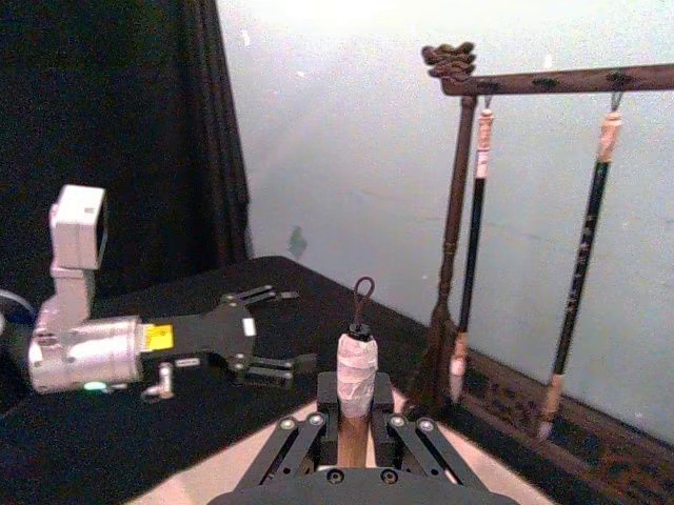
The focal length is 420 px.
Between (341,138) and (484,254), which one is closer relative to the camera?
(484,254)

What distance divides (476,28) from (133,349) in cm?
47.7

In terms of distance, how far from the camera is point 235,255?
1013 mm

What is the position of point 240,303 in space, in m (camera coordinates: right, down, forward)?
(-0.090, 0.049, 0.398)

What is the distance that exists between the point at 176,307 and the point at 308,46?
496 mm

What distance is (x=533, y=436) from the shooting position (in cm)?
33.4

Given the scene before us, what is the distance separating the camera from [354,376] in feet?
0.452

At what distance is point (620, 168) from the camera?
0.387 metres

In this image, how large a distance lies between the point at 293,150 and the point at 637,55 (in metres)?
0.553

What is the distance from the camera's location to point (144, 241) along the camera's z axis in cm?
89.8

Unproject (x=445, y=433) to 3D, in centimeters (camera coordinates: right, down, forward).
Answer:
(11.4, 18.6, 42.2)

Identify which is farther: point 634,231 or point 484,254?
point 484,254

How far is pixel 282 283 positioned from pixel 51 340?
0.488m

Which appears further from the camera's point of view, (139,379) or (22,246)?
(22,246)

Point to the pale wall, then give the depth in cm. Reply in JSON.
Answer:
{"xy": [348, 64], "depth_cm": 62.5}

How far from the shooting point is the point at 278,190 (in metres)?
0.869

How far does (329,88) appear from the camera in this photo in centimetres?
67.0

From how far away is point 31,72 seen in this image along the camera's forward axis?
71.2cm
